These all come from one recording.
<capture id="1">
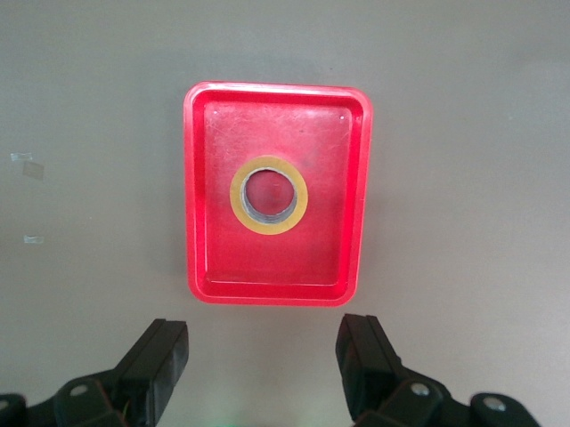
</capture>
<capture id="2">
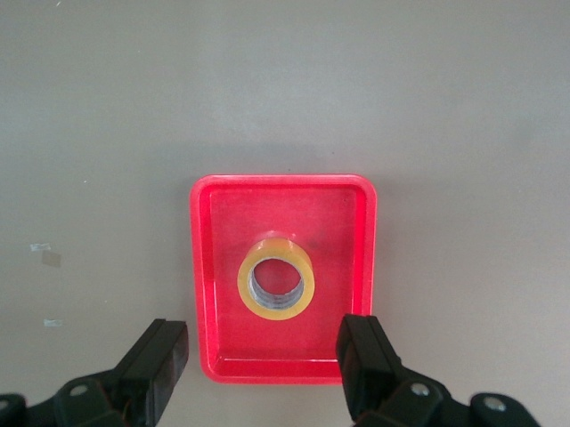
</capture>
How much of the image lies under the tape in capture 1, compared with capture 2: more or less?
More.
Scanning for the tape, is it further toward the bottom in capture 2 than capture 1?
Yes.
